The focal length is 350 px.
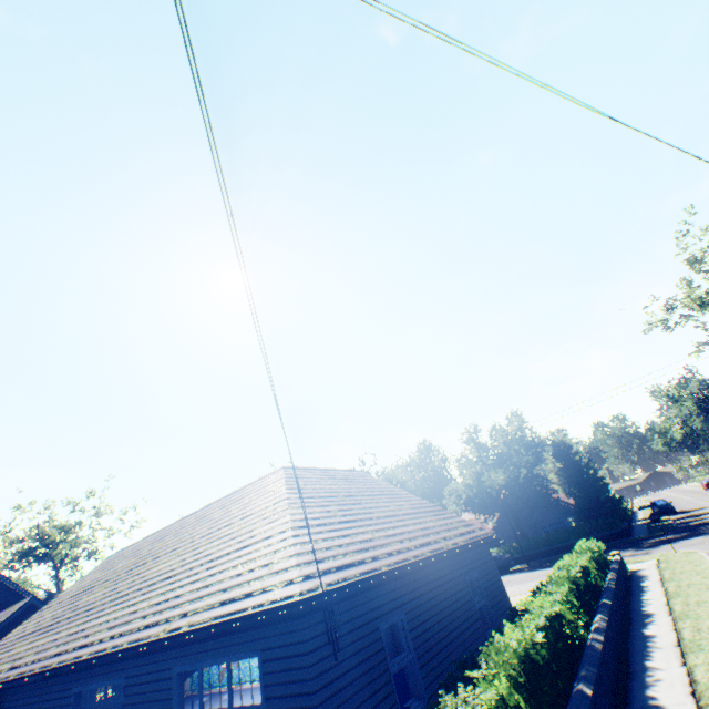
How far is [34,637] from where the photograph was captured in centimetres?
1455

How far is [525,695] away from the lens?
19.4 feet

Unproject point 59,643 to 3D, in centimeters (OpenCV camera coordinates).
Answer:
(-991, 969, 1190)

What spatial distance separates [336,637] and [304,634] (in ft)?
1.98

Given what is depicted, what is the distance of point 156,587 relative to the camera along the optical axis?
1080 centimetres

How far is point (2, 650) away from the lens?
52.5 feet

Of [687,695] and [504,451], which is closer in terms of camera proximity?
[687,695]

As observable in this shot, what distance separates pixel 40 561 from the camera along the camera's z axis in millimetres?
43906

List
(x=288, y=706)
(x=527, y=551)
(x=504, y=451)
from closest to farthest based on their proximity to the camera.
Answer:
(x=288, y=706) → (x=527, y=551) → (x=504, y=451)

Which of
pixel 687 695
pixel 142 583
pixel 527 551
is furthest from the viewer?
pixel 527 551

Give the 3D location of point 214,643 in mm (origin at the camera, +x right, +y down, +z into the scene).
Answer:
(-2829, 5826, 7156)

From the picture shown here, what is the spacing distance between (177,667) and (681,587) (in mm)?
16830

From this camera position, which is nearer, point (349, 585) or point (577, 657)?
point (349, 585)

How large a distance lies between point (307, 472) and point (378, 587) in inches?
283

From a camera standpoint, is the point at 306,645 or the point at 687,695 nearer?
the point at 306,645

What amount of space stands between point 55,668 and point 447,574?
11656 mm

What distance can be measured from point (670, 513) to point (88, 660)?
53868 millimetres

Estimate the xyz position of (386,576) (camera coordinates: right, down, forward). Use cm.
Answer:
(68, 476, 760)

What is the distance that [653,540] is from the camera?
84.7 feet

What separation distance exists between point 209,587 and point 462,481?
125 ft

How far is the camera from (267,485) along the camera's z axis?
1327 cm

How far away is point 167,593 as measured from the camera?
387 inches

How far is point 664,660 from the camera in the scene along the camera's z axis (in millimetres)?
8250
